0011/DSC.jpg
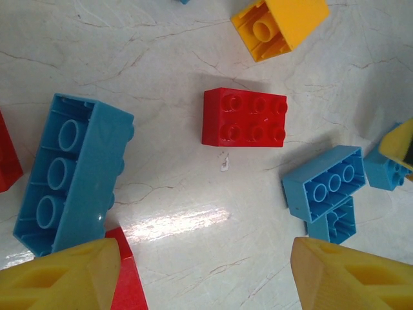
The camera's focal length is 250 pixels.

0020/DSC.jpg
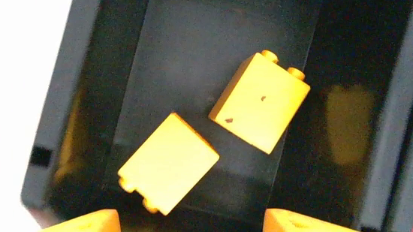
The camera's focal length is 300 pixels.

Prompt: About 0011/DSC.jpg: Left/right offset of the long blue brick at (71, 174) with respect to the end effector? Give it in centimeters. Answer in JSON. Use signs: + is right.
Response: {"right_cm": -5.2}

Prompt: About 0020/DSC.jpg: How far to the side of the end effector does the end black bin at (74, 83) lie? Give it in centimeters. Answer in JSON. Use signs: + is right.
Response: {"right_cm": -3.8}

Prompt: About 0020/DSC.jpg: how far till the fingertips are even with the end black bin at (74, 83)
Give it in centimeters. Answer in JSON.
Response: {"result_cm": 2.1}

